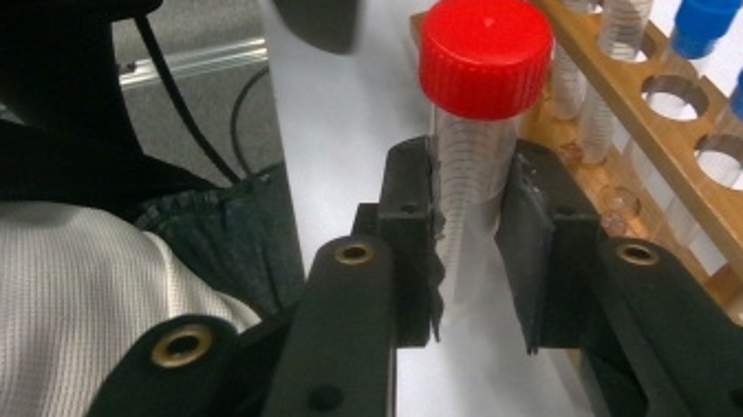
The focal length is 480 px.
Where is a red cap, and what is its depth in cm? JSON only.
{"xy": [488, 38], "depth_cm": 5.9}
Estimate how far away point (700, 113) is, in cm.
17.1
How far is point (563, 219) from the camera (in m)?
0.071
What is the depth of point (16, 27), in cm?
27.6
